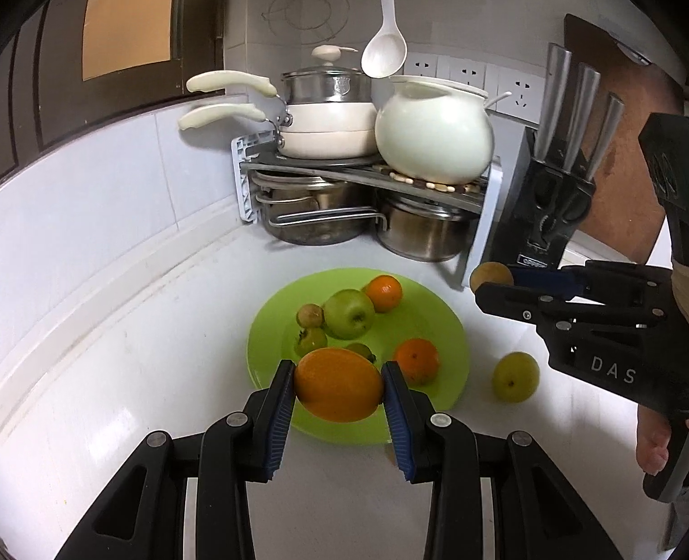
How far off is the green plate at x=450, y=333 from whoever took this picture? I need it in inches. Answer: 10.8 inches
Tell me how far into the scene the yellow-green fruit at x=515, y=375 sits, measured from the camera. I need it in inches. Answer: 8.1 inches
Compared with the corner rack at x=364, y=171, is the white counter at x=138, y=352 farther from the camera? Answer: no
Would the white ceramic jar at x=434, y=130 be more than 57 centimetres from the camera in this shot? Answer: no
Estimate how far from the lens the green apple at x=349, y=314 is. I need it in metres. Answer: 0.259 metres
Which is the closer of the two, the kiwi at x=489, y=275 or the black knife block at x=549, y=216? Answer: the kiwi
